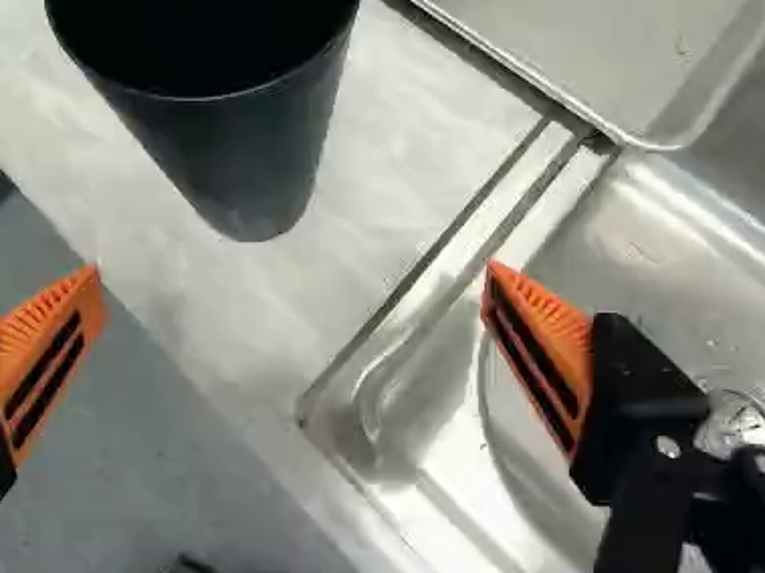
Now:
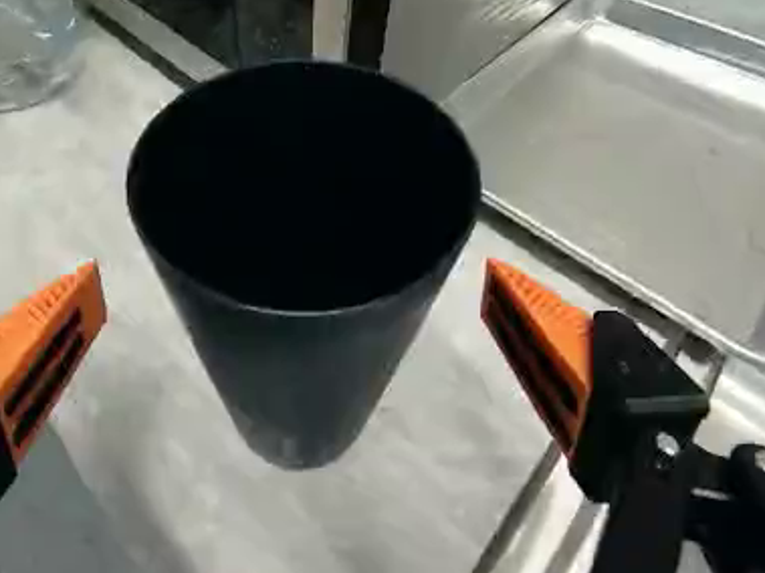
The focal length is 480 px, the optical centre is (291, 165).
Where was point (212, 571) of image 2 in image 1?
[187, 312]
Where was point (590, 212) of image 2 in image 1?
[531, 21]
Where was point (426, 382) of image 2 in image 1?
[361, 174]
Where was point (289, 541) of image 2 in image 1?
[245, 290]
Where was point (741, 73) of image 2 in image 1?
out of view
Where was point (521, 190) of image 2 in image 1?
[469, 1]
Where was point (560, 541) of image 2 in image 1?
[454, 283]
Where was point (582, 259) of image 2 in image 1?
[511, 65]
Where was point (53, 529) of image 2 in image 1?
hidden
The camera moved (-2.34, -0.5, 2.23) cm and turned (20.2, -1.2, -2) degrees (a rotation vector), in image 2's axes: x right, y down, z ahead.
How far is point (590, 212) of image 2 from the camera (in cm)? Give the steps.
Match in image 1: (531, 21)
Lens distortion: small
Corrected for the turn = (531, 21) rotated by (-20.2, 1.2, 2) degrees = (536, 202)
Shift in x = 536 - 590 = -54 px
Pixels from centre = 536 - 291 = 245 px
Depth = (focal length · move right - pixels from centre · move ahead) / shift = (480 · (-2.34) - 245 · 2.23) / (-54) = (-1123.2 - 546.35) / (-54) = -1669.55 / (-54) = 30.9 cm
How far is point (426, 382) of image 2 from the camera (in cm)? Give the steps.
Match in image 1: (361, 174)
Lens distortion: small
Corrected for the turn = (361, 174) rotated by (-20.2, 1.2, 2) degrees = (373, 355)
Shift in x = 373 - 426 = -53 px
Pixels from centre = 373 - 291 = 82 px
Depth = (focal length · move right - pixels from centre · move ahead) / shift = (480 · (-2.34) - 82 · 2.23) / (-53) = (-1123.2 - 182.86) / (-53) = -1306.06 / (-53) = 24.6 cm
